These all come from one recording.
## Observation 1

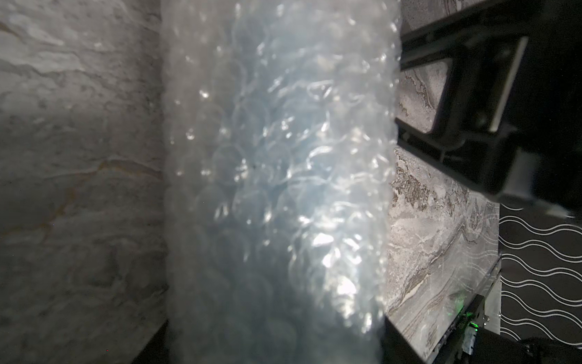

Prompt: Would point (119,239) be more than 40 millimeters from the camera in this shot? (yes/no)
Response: Yes

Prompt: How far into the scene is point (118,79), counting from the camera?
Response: ~76 millimeters

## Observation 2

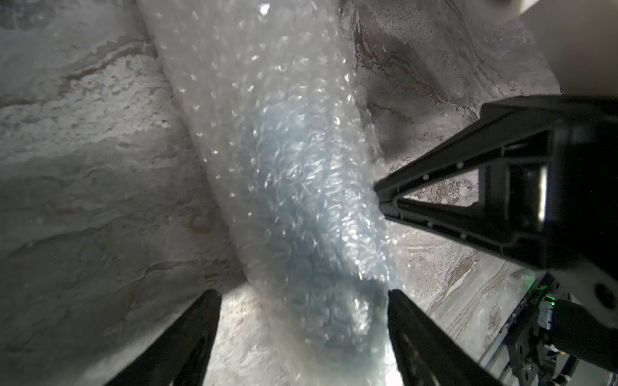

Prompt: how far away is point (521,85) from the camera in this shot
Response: ~320 millimeters

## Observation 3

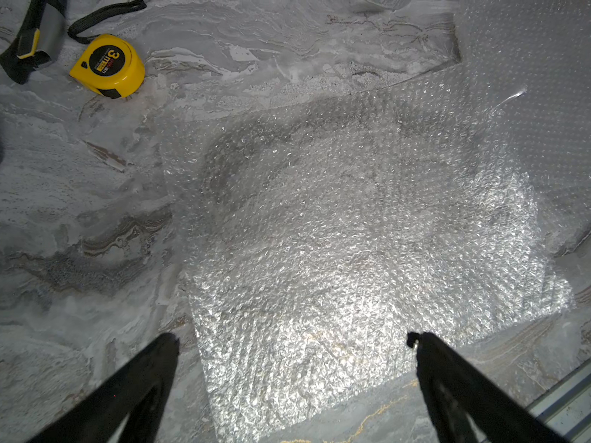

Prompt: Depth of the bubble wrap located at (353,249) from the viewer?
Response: ~280 millimeters

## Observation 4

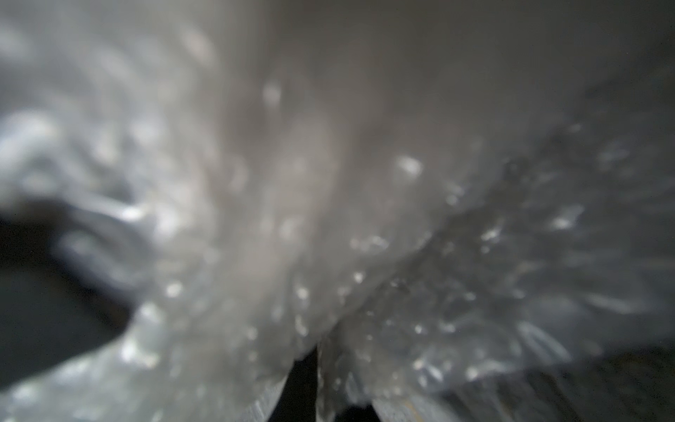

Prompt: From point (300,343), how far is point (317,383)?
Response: ~20 millimeters

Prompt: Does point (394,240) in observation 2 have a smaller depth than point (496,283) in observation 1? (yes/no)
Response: Yes

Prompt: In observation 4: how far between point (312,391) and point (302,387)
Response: ~3 millimeters

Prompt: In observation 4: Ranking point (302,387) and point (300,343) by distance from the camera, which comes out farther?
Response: Point (300,343)

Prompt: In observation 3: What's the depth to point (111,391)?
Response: ~73 millimeters

